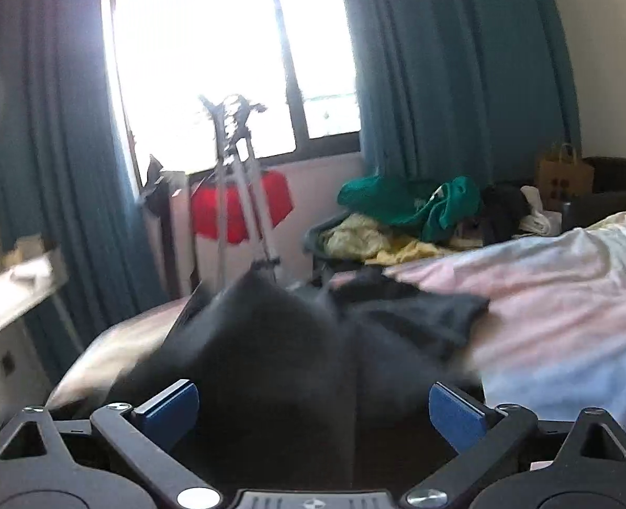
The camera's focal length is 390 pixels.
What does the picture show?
A gripper holds dark fabric in a bedroom with a bed, piled clothes, a tripod-like stand and a bright curtained window.
How far off is the spot at pixel (35,154) from whoever took this picture, in metres?
1.59 metres
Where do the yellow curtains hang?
The curtains beside the window are blue-teal, not yellow.
Farther one, the bed @ (599,304) or the red cloth @ (238,212)?
the red cloth
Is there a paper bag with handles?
Yes, a brown one.
